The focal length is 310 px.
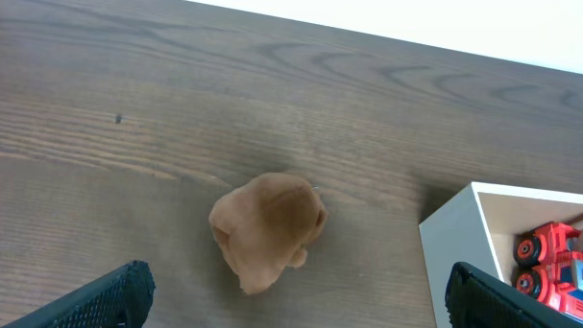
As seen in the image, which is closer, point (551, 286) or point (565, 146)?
point (551, 286)

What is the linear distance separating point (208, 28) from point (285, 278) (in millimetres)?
407

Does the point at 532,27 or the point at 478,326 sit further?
the point at 532,27

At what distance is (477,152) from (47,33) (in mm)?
641

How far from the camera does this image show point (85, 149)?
1.171 feet

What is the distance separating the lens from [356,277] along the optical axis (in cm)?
31.9

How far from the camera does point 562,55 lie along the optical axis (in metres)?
0.548

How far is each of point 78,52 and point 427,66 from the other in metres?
0.539

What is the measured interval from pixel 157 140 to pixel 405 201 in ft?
1.017

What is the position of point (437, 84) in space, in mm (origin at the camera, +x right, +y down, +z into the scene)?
(238, -129, 506)

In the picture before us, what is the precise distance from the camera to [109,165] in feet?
1.148

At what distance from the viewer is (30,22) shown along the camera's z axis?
1.502ft

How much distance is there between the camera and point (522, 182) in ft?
1.380

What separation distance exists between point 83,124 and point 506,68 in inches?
26.76

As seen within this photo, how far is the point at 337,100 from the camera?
0.455 metres

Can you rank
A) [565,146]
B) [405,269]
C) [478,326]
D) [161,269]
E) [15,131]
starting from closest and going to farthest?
[478,326] < [161,269] < [405,269] < [15,131] < [565,146]

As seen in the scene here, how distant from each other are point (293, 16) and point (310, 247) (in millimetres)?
403

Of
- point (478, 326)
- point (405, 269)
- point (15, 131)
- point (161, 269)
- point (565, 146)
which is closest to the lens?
point (478, 326)

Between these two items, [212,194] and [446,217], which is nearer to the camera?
[446,217]

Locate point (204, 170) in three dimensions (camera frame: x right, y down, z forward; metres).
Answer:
(-0.101, 0.007, 0.363)

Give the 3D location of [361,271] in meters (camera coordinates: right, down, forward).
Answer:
(0.073, 0.113, 0.323)

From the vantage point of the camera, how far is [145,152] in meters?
0.366

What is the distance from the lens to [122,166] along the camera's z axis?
351mm
